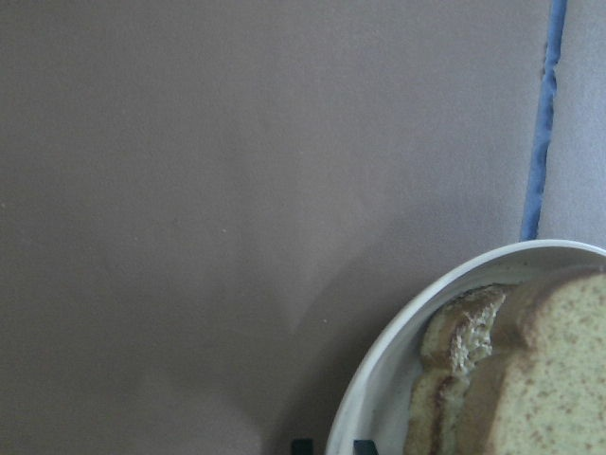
Input: what is distance of the sandwich @ <540, 379> to the camera
No need to be exact.
Output: ~13 centimeters
Input: i need the depth for the surface at <315, 187>
No need to be exact.
Output: ~18 centimeters
Input: The surface at <543, 222> farther than the surface at <400, 392> by? No need to be exact.
Output: ~4 centimeters
Input: Find which of the surface at <379, 44> and the surface at <193, 407> lies farther from the camera.
Output: The surface at <379, 44>
